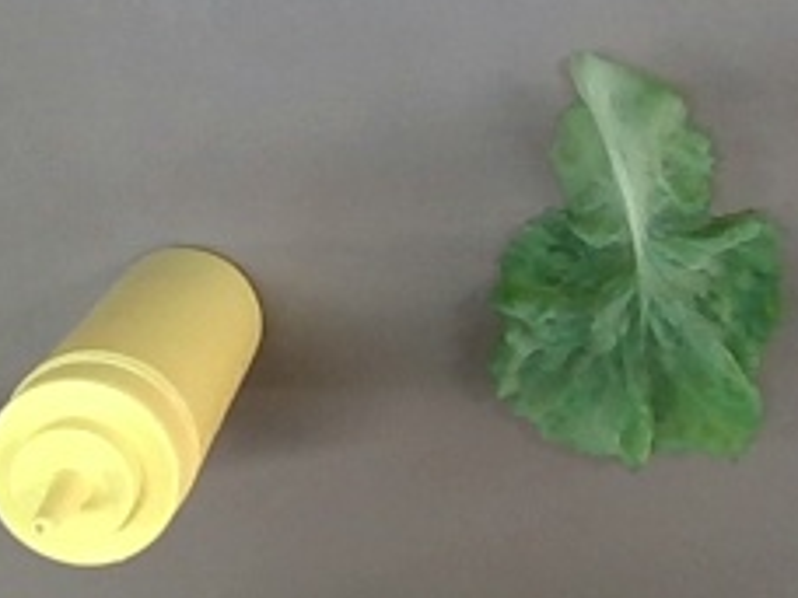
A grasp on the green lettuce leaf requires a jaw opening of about 108 mm.
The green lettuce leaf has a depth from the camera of 533 mm.
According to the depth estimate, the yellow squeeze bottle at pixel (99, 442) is 400 mm from the camera.
